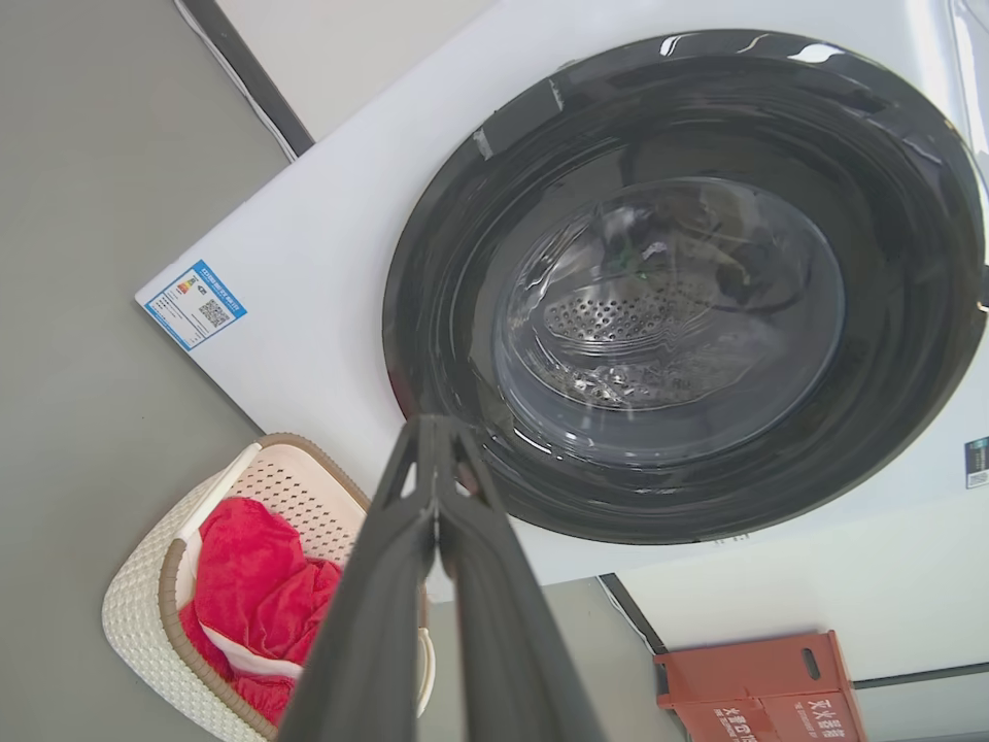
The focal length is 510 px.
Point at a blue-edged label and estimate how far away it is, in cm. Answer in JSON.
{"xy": [193, 307], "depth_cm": 56.5}
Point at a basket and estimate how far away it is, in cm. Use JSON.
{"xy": [284, 472], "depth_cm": 55.6}
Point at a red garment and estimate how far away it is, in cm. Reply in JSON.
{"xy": [262, 599], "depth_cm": 50.9}
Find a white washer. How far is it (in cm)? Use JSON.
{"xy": [284, 269], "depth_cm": 51.2}
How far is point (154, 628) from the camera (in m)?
0.359
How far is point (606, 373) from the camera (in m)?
0.540
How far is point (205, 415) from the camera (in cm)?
60.4
